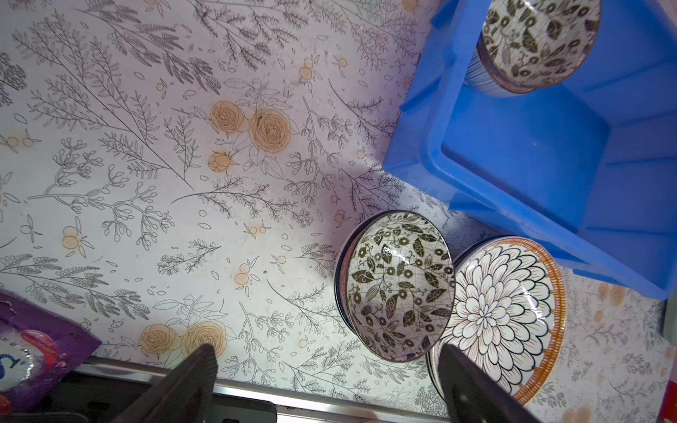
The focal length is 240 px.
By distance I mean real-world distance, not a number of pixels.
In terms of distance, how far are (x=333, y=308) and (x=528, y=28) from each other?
1.145ft

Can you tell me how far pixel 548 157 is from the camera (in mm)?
330

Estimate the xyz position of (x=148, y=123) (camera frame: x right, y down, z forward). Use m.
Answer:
(-0.156, -0.081, 0.206)

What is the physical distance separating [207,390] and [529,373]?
0.393m

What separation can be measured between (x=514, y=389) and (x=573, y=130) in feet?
1.125

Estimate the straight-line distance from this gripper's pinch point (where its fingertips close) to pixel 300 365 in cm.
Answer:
19.2

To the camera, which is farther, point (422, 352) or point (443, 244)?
point (443, 244)

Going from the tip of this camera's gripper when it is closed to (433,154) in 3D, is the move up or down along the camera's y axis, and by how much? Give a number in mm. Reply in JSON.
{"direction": "up", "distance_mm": 97}

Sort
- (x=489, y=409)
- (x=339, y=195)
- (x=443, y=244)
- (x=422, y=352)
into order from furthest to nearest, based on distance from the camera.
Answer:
(x=339, y=195)
(x=443, y=244)
(x=422, y=352)
(x=489, y=409)

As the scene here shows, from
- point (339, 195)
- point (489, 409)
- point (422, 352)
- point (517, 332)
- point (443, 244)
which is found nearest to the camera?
point (489, 409)

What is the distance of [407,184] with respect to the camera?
0.279 m

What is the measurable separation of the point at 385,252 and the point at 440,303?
68 millimetres

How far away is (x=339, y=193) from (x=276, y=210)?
69 mm

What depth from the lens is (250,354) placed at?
0.243m

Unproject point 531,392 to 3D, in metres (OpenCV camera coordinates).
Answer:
(0.254, 0.197, 0.295)

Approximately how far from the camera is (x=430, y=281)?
0.784ft

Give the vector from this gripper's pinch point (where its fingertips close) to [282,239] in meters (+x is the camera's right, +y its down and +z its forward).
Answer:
(-0.047, -0.035, 0.150)

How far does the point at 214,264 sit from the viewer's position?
22.8 cm

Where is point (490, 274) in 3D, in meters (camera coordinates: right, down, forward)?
(0.208, 0.062, 0.303)

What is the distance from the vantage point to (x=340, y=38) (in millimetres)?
247

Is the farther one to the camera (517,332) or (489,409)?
(517,332)

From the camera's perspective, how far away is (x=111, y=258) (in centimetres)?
20.5

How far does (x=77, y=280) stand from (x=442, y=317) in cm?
32.1

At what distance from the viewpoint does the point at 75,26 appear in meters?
0.188

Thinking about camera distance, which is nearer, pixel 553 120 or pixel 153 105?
pixel 153 105

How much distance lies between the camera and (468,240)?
31.0 centimetres

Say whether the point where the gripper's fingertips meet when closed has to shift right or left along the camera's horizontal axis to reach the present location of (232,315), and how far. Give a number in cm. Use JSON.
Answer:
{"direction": "left", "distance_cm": 9.4}
